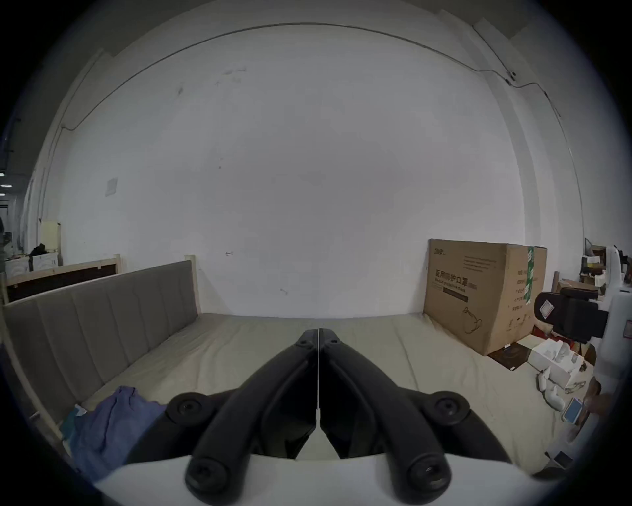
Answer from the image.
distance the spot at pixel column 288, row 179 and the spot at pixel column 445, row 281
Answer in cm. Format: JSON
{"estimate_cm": 109.0}

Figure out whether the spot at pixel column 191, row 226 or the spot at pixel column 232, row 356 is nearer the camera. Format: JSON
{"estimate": "spot at pixel column 232, row 356"}

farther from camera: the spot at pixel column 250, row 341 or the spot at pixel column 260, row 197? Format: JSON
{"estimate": "spot at pixel column 260, row 197"}

